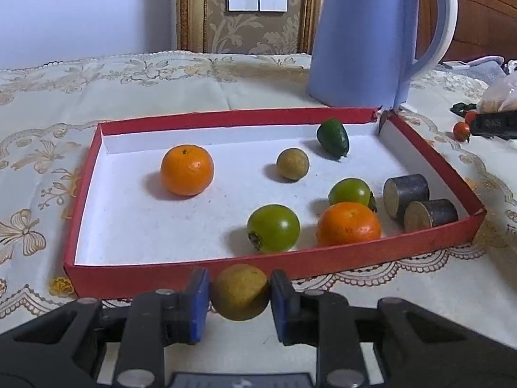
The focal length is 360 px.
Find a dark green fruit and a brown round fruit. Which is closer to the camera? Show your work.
Dark green fruit: at (332, 135), depth: about 35.0 cm
Brown round fruit: at (239, 293), depth: about 13.2 cm
Compare the depths: 13.2 < 35.0
Closer: brown round fruit
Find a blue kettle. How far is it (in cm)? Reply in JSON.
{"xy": [364, 47], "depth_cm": 41.9}
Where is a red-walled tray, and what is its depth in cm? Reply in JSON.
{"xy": [135, 237], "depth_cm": 25.6}
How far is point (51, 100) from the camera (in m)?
0.46
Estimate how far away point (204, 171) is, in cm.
28.7
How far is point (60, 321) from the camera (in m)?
0.08
